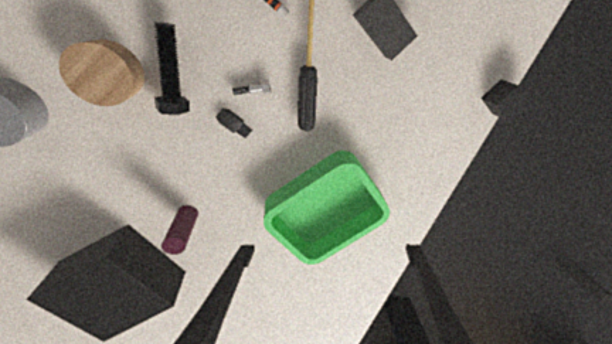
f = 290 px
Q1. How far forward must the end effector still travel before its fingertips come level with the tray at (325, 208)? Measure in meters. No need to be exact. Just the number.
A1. 0.18

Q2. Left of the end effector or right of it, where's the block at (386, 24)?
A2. right

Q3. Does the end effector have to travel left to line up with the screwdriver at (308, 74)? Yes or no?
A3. yes

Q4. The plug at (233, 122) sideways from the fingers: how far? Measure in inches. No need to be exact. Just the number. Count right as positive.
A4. -4

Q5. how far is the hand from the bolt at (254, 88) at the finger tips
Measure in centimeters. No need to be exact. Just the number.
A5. 18

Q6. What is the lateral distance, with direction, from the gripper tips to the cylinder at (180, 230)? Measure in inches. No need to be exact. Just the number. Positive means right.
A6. -6

